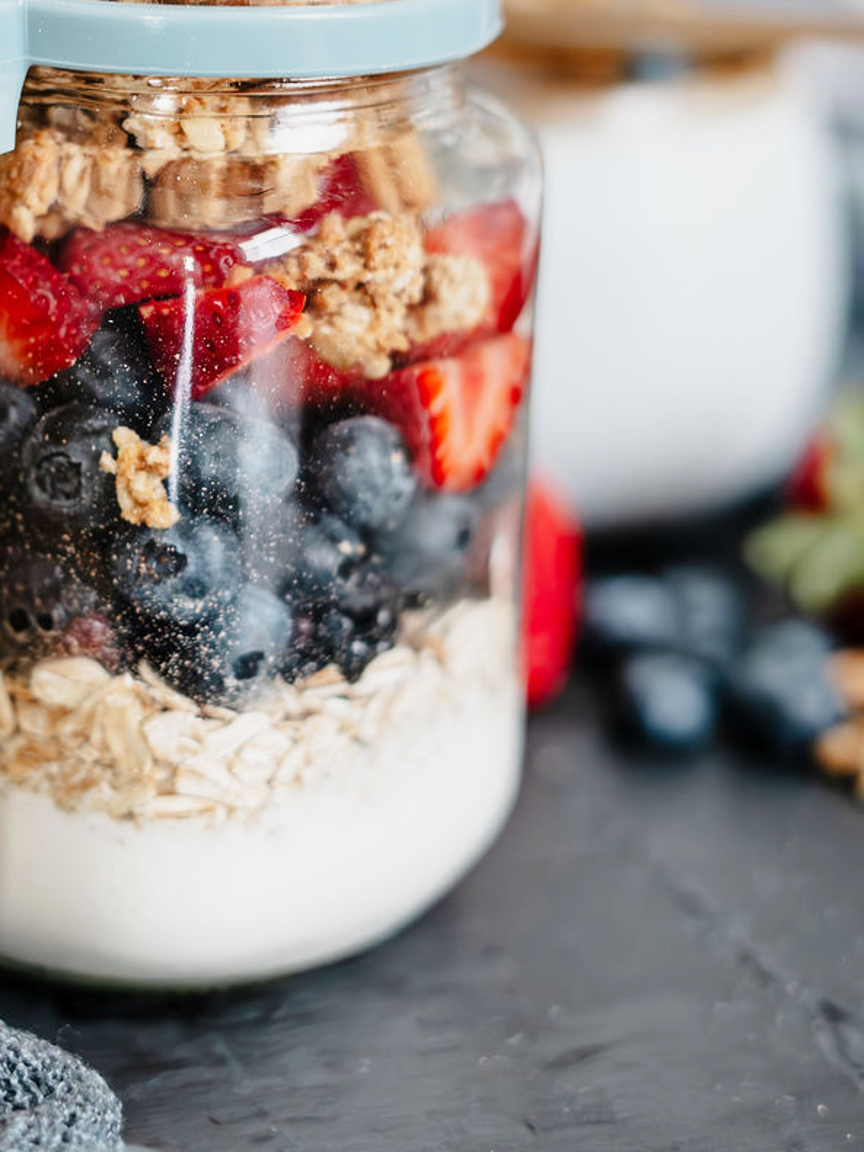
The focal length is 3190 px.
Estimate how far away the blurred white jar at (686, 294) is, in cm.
45.2
